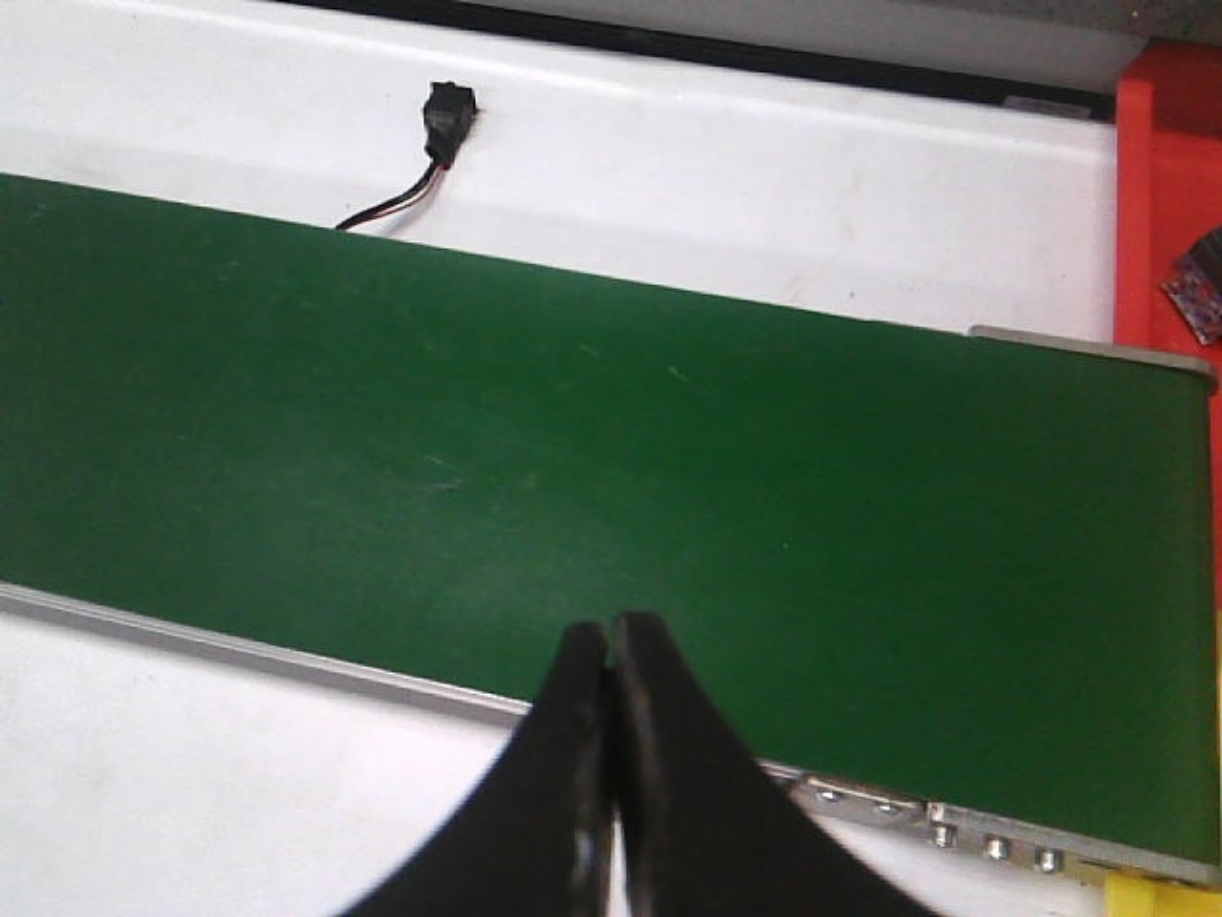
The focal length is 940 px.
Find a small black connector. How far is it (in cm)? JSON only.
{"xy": [451, 109], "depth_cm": 43.9}
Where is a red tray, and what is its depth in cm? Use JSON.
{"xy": [1169, 100], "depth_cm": 41.5}
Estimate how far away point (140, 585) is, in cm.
28.9
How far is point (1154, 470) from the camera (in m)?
0.292
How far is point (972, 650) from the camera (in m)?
0.272
